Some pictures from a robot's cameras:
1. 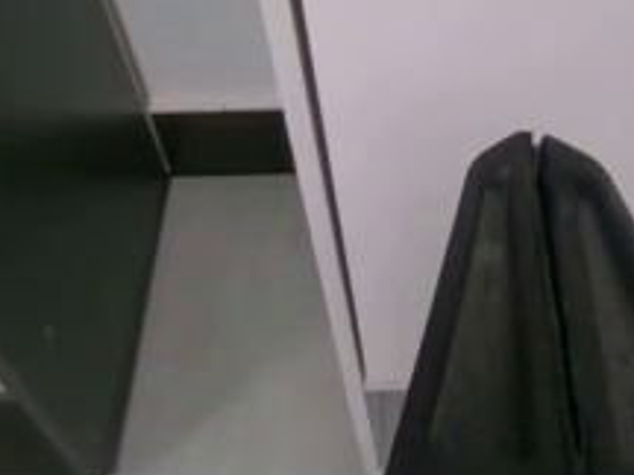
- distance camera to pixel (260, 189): 84.4cm.
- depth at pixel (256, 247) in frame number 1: 80.2cm.
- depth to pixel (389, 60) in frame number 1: 34.8cm.
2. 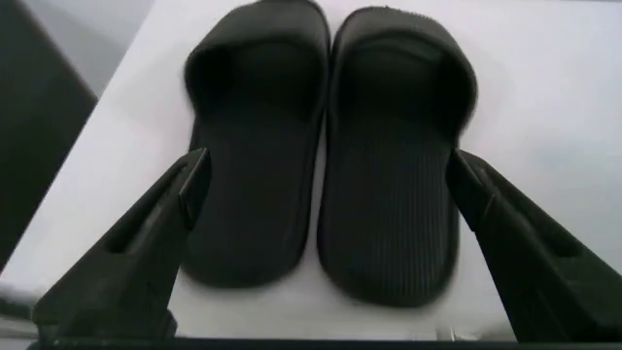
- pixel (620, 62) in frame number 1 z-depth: 34.2cm.
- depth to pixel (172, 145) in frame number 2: 28.4cm.
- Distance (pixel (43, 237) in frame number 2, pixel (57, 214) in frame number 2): 2.0cm.
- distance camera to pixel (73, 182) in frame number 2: 27.6cm.
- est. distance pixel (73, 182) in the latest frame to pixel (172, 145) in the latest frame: 9.1cm.
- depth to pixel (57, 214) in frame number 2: 26.1cm.
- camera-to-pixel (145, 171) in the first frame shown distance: 78.5cm.
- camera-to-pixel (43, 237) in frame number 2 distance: 25.2cm.
